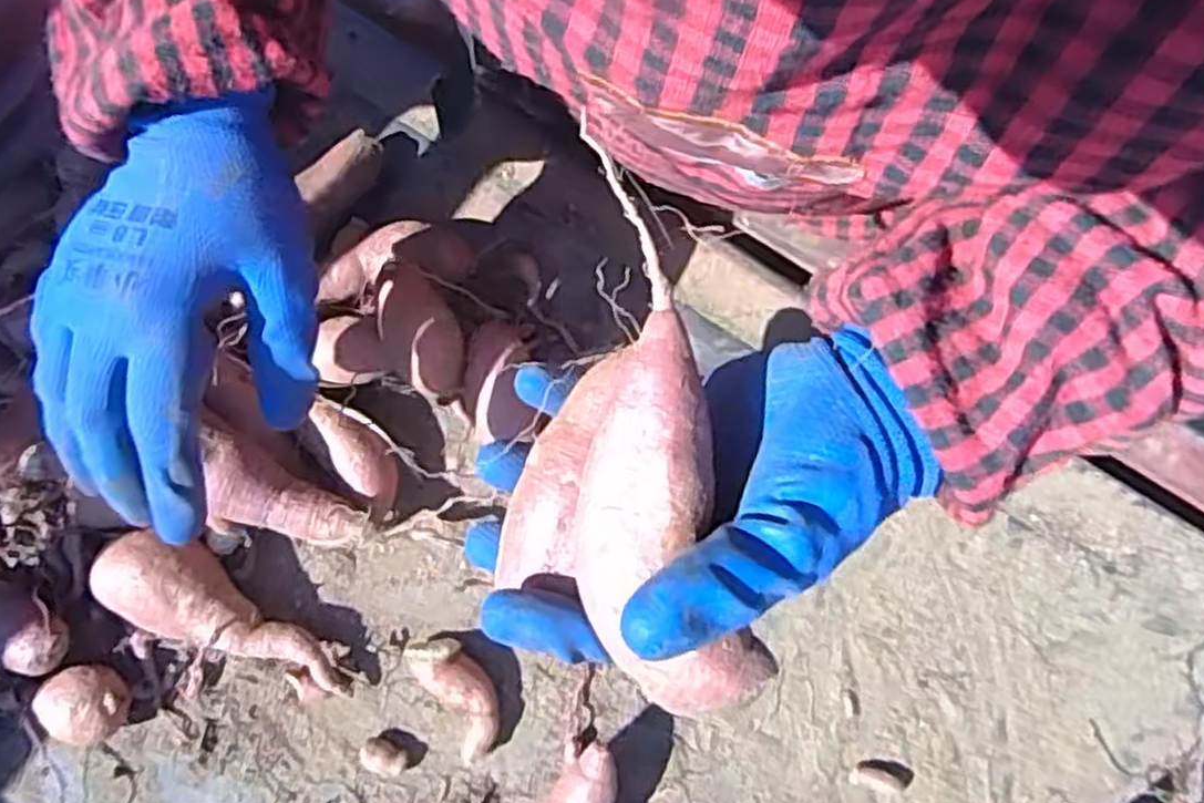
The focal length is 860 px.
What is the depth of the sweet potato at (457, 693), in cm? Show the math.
Opposite edges: (415, 641), (484, 757)
Actual size ≈ 6.6 cm
Apparent size = √((484 - 415)² + (757 - 641)²) = 135 px
Distance = focal length × actual size / apparent size = 860 × 6.6 / 135 = 42.0 cm
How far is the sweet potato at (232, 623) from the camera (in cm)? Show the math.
Opposite edges: (90, 590), (349, 681)
Actual size ≈ 13.7 cm
Apparent size = √((349 - 90)² + (681 - 590)²) = 275 px
Distance = focal length × actual size / apparent size = 860 × 13.7 / 275 = 42.8 cm
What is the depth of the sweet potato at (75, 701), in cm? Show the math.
Opposite edges: (30, 704), (131, 704)
Actual size ≈ 5.0 cm
Apparent size = 131 - 30 = 101 px
Distance = focal length × actual size / apparent size = 860 × 5.0 / 101 = 42.6 cm
